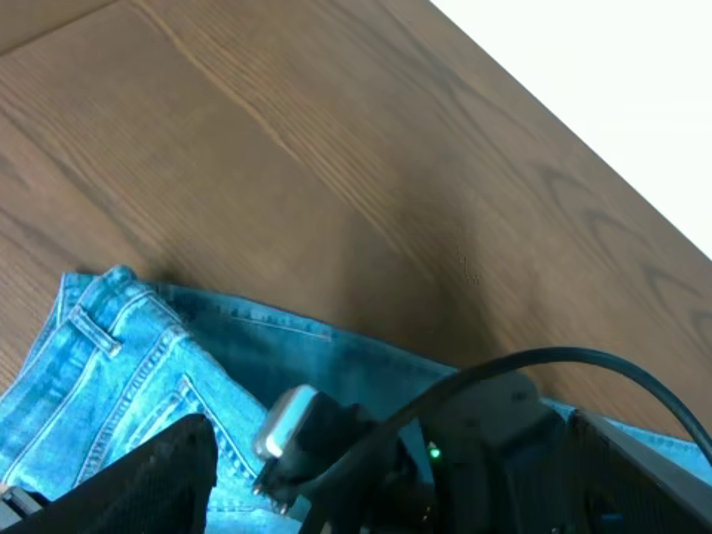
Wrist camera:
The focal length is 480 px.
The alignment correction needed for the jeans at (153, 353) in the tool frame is 0.19 metres to the left and 0.16 metres down.
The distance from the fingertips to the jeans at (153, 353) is 0.34 metres.
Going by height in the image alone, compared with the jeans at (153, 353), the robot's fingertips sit lower.
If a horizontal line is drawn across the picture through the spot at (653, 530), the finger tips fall above it.
